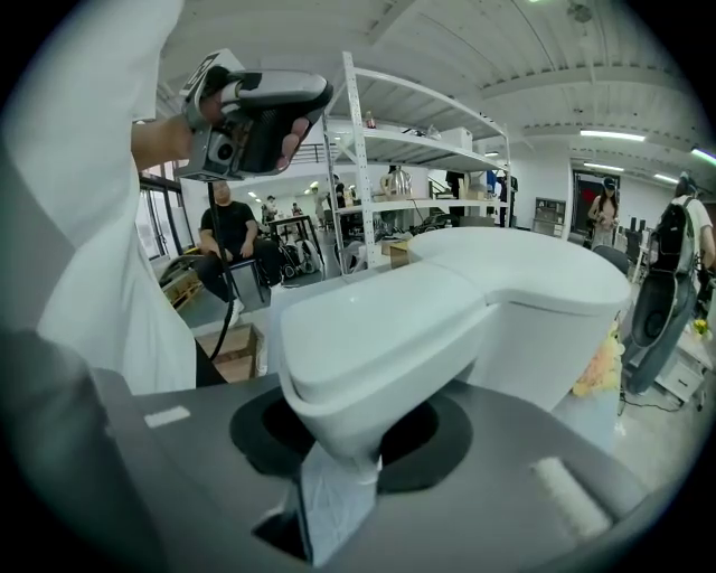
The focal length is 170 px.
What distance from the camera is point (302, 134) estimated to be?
0.137 meters

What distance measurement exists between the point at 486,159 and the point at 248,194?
7500 millimetres

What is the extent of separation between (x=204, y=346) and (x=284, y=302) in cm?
134.3

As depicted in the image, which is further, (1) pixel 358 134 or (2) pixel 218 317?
(2) pixel 218 317

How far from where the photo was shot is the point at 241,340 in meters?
1.214

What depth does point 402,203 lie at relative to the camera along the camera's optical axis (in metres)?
0.985

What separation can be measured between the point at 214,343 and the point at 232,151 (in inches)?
65.12

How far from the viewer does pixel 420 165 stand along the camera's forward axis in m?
1.537

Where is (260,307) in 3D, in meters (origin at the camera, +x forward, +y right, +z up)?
(1.498, -0.907, -0.249)

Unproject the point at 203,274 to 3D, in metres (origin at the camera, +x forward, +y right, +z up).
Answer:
(1.097, -1.218, 0.053)

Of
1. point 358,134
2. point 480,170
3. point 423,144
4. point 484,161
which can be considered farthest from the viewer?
point 480,170

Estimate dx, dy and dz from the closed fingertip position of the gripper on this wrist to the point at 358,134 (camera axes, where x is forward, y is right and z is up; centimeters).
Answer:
(63.4, 2.8, 83.6)

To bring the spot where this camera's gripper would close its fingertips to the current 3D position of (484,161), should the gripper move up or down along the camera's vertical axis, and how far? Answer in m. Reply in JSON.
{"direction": "up", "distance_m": 1.172}

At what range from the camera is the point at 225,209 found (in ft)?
4.439

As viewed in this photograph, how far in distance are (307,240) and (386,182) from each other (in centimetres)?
141.3

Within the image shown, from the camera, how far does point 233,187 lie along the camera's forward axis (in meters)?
5.352

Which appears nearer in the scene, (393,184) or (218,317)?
(393,184)

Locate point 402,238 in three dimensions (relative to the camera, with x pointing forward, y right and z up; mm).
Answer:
(1288, 375, 335)

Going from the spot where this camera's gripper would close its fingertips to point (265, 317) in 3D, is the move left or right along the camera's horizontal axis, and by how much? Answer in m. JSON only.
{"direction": "left", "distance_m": 0.837}

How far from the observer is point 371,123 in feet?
2.963

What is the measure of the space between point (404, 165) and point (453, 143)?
52.8 cm

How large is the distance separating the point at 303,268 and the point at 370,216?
4.661ft

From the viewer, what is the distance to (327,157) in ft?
4.041

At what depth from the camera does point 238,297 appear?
1747 millimetres

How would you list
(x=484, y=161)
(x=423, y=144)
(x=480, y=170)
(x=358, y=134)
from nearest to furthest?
(x=358, y=134) → (x=423, y=144) → (x=484, y=161) → (x=480, y=170)

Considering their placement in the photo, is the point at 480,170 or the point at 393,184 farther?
the point at 480,170

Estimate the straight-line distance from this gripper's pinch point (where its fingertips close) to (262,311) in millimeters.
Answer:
1626
